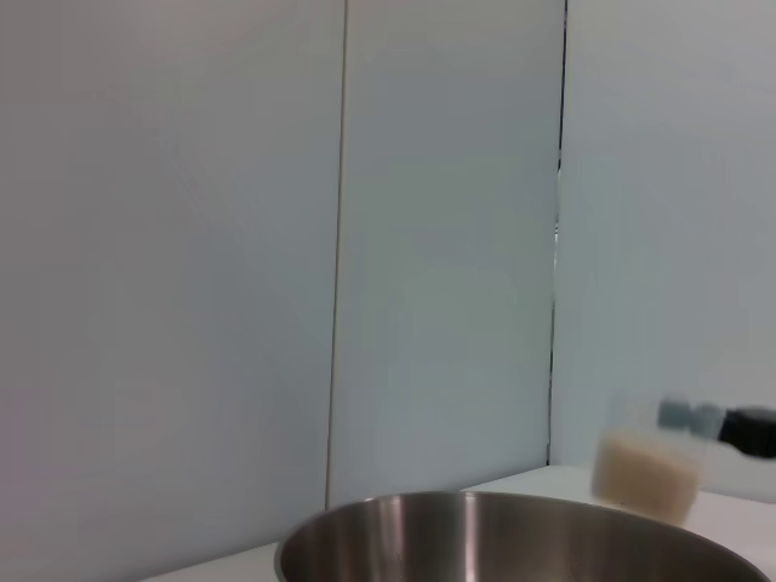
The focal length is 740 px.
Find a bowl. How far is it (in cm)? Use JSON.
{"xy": [414, 536], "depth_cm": 40.8}
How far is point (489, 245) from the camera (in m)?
0.86
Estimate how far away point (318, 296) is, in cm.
65.1
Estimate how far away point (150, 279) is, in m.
0.53
